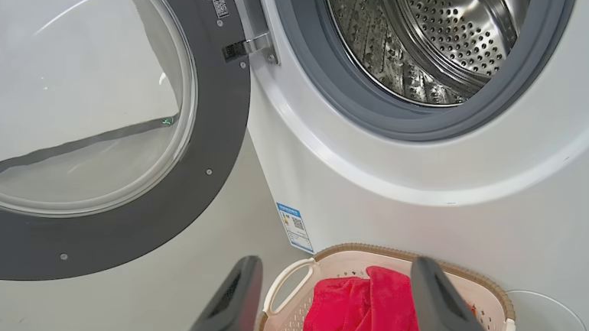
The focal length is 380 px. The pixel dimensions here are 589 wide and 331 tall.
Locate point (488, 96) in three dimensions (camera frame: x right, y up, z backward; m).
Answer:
(0.188, 0.067, -0.369)

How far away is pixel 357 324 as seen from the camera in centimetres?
43.4

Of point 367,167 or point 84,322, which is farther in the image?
point 84,322

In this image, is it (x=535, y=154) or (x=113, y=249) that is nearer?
(x=535, y=154)

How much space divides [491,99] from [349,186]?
235 mm

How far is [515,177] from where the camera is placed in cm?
37.8

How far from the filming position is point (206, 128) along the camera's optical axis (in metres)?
0.53

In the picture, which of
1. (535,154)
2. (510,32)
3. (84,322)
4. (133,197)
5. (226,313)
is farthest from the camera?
(84,322)

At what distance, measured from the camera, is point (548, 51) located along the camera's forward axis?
322mm

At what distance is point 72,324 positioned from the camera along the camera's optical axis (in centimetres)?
81.2

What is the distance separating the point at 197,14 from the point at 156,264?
2.115 ft

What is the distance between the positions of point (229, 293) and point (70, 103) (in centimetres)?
43.2

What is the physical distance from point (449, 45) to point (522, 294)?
0.50 meters

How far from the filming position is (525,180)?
14.33 inches

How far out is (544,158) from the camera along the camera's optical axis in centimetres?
34.8

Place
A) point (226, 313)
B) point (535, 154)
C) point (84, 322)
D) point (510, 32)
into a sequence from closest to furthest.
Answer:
point (226, 313) < point (535, 154) < point (510, 32) < point (84, 322)

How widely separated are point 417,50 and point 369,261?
441 millimetres

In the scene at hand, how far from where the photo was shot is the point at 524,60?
0.33 m

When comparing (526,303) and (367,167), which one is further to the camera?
(367,167)

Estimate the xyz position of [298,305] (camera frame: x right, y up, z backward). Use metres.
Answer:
(0.005, -0.204, -0.525)

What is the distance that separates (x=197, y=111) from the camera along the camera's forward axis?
1.693ft

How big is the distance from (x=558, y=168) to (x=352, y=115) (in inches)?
10.02

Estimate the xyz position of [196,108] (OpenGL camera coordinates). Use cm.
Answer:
(-12.4, 7.0, -51.6)
